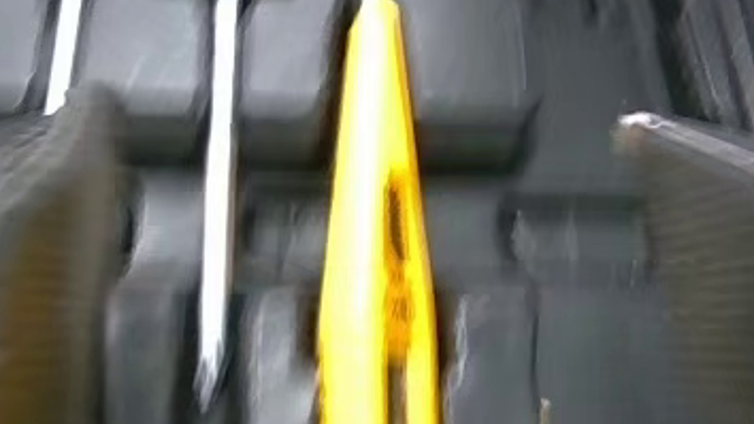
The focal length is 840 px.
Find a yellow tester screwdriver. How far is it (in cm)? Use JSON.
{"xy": [382, 352], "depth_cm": 10.3}
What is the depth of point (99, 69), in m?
0.130
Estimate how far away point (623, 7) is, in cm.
15.6
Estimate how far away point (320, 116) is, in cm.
13.2
